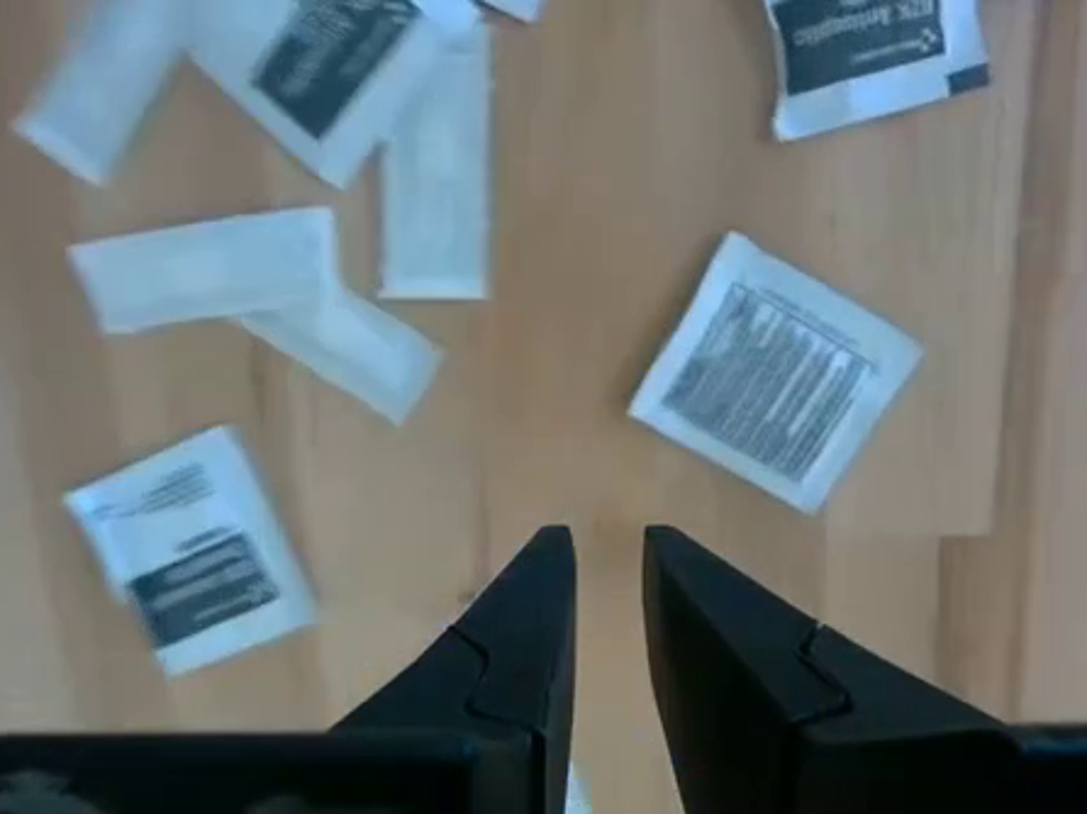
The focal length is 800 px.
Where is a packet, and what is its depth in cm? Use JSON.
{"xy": [778, 376], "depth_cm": 19.5}
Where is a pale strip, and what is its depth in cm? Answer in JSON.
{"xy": [237, 266], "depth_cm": 18.8}
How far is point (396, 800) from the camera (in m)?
0.034
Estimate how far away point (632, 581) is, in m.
0.207
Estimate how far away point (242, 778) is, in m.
0.033
